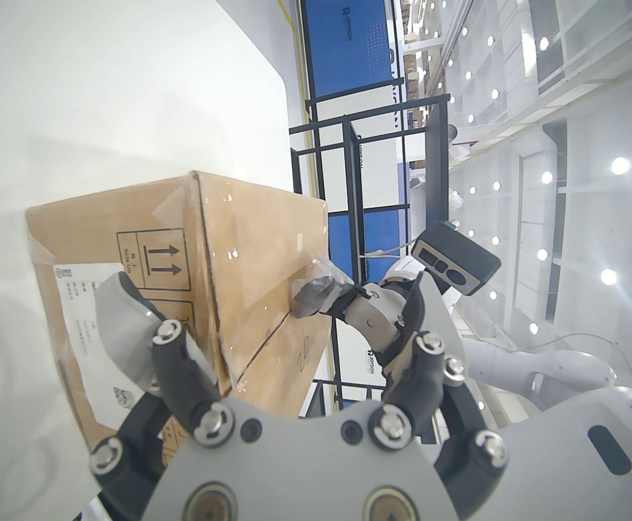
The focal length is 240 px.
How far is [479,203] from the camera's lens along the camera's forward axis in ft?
15.92

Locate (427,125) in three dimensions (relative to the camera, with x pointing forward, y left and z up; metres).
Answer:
(0.962, -0.528, 0.585)

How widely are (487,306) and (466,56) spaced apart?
4.86 metres

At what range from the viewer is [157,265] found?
0.395 feet

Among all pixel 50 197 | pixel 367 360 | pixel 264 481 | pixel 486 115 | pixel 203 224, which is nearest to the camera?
pixel 264 481

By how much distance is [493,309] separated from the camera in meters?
4.56

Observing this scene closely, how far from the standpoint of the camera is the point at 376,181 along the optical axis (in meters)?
2.96

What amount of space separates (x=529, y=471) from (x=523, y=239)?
5.46 meters

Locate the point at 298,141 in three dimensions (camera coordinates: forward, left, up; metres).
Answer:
(2.700, 0.034, 1.421)

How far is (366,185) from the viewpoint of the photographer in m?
3.01

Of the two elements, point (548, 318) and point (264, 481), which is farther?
point (548, 318)

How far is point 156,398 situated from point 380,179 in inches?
127.53

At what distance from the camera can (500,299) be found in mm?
4455

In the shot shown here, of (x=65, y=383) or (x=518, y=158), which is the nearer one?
(x=65, y=383)

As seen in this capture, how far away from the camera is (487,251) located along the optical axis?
192 mm

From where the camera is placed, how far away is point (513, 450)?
0.957ft

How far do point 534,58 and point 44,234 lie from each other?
534.3 centimetres

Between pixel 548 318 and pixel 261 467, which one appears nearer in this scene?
pixel 261 467

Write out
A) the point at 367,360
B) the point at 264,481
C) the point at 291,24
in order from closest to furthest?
the point at 264,481 < the point at 291,24 < the point at 367,360

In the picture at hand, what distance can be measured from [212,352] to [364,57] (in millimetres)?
3636

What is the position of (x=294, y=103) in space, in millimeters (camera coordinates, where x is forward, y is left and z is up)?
(2609, 83, 1822)

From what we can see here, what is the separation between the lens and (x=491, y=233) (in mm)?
4625

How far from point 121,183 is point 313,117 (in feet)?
11.04
